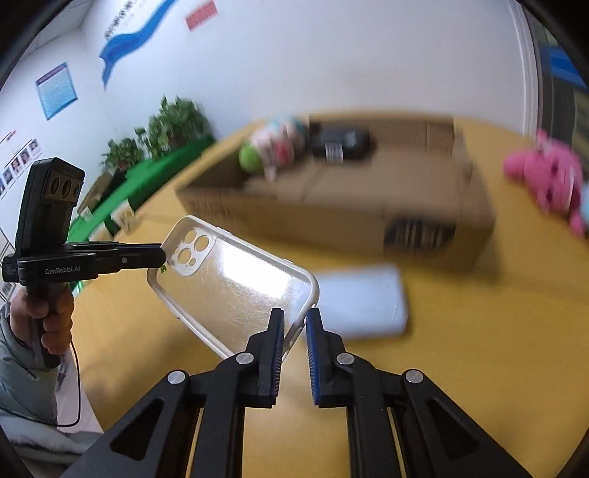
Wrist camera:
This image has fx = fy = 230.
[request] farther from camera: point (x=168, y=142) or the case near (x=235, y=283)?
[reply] point (x=168, y=142)
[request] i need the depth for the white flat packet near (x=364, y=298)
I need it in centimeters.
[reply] ~20.2 cm
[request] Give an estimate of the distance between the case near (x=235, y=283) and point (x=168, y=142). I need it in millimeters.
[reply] ~1280 mm
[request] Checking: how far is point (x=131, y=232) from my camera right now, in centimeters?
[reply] ~52.5 cm
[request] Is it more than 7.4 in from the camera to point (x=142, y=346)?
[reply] yes
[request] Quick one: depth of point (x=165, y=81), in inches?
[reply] ~38.2 in
